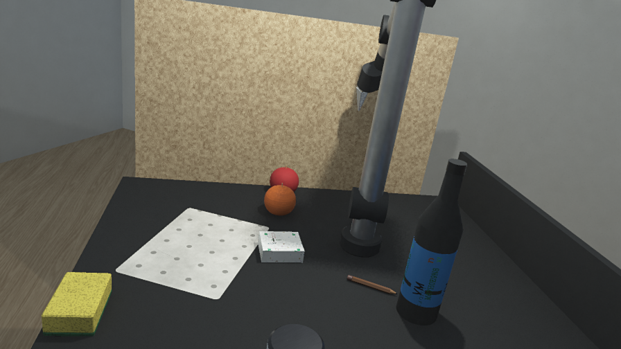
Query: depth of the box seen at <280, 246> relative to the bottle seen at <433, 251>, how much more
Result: Approximately 7.0 inches.
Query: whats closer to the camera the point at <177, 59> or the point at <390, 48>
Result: The point at <390, 48>.
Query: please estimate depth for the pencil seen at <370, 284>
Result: Approximately 35.7 inches.
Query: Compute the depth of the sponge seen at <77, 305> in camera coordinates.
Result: Approximately 27.5 inches.
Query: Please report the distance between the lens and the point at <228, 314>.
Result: Approximately 30.8 inches.
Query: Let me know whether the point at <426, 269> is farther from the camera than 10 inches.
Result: Yes.
